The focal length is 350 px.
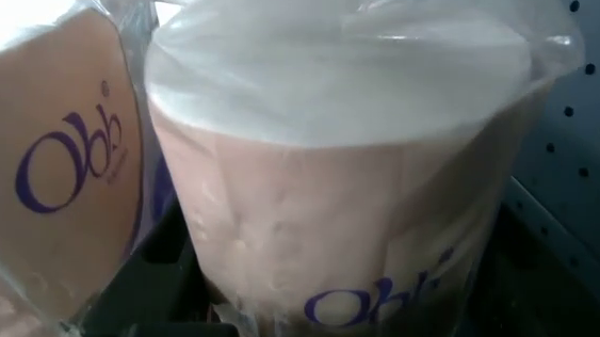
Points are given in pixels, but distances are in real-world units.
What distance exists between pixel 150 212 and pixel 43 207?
0.047 m

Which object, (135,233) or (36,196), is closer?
(36,196)

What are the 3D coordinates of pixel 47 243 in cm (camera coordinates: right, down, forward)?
(-6.7, 2.0, 9.3)

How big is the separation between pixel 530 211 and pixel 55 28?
0.885 ft

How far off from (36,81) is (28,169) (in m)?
0.022

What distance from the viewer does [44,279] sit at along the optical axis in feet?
0.310

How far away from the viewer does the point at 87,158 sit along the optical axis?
103 millimetres

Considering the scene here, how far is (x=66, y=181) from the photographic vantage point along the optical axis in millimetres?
96

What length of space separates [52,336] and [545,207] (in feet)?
0.862

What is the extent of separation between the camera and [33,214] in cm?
8.8

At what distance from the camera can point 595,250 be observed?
0.197 meters

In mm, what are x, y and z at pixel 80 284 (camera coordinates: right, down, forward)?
(-66, 35, 105)

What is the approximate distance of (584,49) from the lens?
19.5 cm

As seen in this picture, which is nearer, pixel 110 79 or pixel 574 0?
pixel 110 79

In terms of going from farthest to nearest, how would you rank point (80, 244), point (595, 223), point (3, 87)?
1. point (595, 223)
2. point (80, 244)
3. point (3, 87)

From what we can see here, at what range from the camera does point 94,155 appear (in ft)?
0.346

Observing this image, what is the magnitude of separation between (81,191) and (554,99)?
0.254m

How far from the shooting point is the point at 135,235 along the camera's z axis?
0.418 feet

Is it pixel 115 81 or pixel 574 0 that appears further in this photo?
pixel 574 0

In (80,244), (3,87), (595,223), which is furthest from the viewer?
(595,223)

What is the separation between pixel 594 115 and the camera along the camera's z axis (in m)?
0.196

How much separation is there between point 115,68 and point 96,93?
0.016m

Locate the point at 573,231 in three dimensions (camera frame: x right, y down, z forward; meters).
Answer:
(0.165, 0.038, 0.209)
